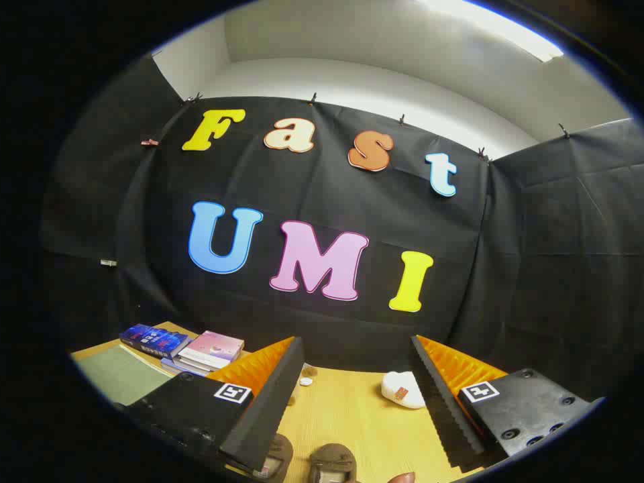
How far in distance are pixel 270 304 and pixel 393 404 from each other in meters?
0.623

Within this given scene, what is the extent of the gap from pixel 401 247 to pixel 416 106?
1052 millimetres

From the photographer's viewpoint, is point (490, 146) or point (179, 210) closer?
point (179, 210)

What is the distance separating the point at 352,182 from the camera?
901 mm

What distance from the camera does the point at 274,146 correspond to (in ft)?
2.969

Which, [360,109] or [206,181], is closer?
[206,181]

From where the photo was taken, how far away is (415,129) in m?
0.955

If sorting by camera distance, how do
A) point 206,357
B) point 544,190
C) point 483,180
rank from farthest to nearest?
point 483,180, point 544,190, point 206,357

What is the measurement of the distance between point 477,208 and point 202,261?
4.449 feet

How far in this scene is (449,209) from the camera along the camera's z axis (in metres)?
0.917

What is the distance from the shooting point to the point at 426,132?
37.69 inches

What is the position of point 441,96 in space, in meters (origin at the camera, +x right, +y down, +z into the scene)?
(0.783, -1.242, 1.079)

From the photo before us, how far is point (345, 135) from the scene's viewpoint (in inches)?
36.38

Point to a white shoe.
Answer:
(403, 389)

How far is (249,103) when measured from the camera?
0.923m

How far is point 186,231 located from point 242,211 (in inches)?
11.54

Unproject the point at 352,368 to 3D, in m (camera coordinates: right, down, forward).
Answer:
(0.110, 0.645, 0.817)

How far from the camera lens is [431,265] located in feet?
2.899
